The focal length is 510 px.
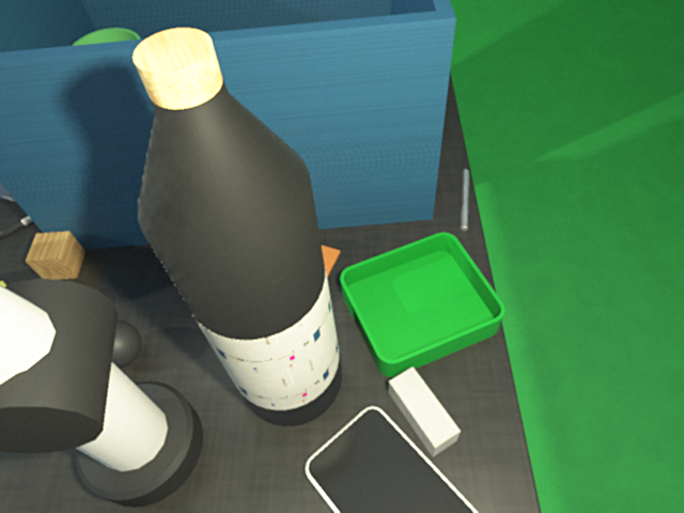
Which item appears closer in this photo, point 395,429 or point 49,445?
point 49,445

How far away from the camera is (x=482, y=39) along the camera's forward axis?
2.074 metres

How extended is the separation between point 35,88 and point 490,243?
126.8 centimetres

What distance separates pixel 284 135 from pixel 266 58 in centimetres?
7.3

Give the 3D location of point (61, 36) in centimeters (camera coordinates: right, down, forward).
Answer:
(-31.1, -24.3, 56.6)

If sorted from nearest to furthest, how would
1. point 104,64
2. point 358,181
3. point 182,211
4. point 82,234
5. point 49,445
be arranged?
point 182,211 → point 49,445 → point 104,64 → point 358,181 → point 82,234

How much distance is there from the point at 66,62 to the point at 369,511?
0.394m

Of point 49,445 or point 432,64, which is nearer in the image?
point 49,445

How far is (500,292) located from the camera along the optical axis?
1.369 metres

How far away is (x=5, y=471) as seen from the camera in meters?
0.413

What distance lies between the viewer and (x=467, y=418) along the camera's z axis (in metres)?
0.413

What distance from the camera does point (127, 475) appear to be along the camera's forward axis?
37.1 cm

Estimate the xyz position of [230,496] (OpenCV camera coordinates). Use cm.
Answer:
(-8.5, 18.4, 39.1)

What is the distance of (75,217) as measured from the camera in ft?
1.658

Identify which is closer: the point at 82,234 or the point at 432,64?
the point at 432,64

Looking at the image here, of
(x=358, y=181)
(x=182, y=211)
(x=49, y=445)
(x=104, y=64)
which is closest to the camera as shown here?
(x=182, y=211)

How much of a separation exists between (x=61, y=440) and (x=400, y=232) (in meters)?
0.353

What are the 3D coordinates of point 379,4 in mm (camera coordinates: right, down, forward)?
(48, -317, 643)

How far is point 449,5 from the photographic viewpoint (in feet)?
1.220

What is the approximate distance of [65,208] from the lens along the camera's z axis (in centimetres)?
49.5

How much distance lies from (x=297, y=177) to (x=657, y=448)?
3.963ft

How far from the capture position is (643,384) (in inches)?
47.10

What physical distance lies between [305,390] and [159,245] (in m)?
0.178
